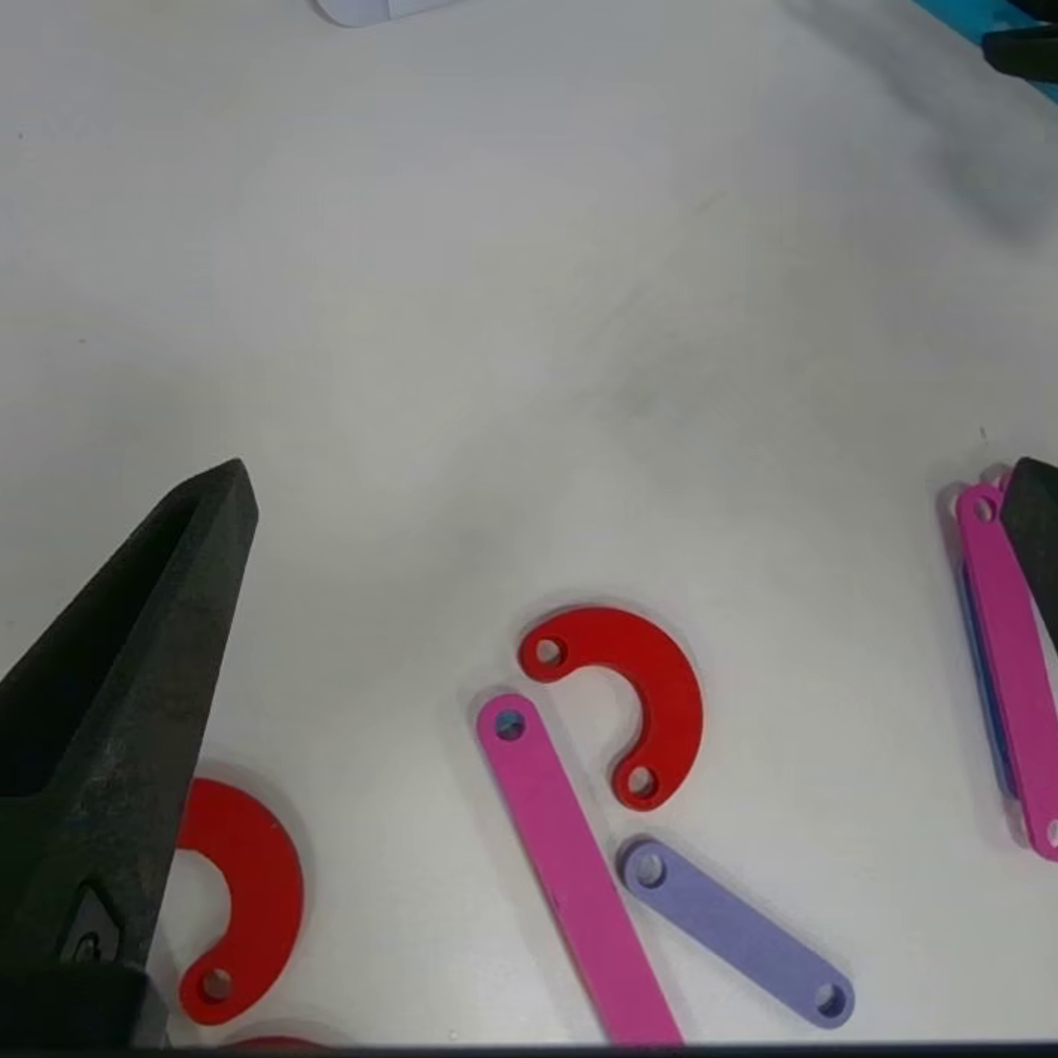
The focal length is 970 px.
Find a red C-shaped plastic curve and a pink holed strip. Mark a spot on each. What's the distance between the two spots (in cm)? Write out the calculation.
Red C-shaped plastic curve: at (232, 833), depth ≈ 27.7 cm
Pink holed strip: at (537, 793), depth ≈ 29.4 cm
Difference across the image ≈ 8.8 cm
Depth difference = 29.4 − 27.7 = 1.7 cm
Straight-line distance = √(difference across the image² + depth difference²) = √(8.8² + 1.7²) = 9.0 cm
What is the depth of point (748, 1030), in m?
0.299
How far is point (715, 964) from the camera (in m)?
0.303
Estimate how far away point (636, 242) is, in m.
0.349
